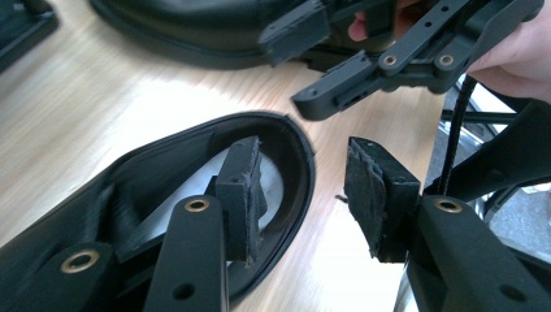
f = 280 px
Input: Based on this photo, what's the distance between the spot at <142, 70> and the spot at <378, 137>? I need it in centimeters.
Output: 23.1cm.
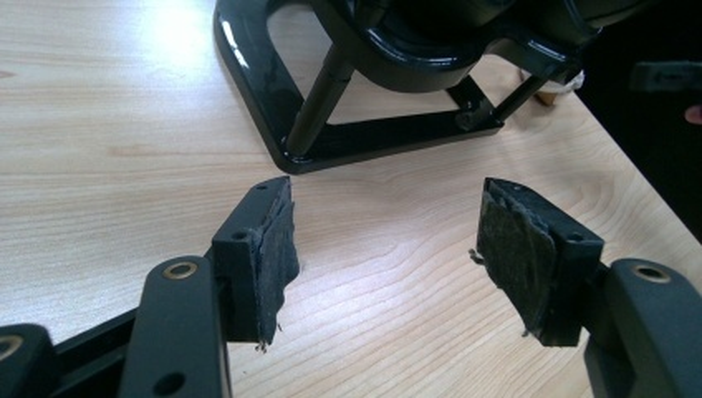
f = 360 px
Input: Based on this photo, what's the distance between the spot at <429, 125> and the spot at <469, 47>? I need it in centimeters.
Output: 12.6cm.
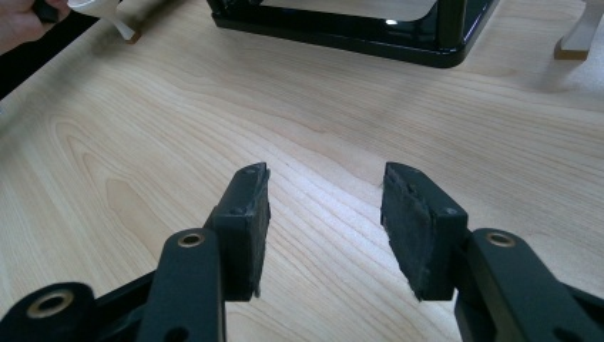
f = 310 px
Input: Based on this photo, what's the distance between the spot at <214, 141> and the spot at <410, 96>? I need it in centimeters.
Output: 15.3cm.
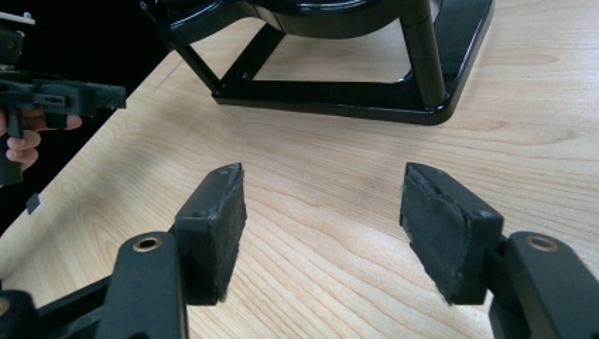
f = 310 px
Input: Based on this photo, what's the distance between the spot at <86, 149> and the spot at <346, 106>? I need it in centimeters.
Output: 45.1cm.
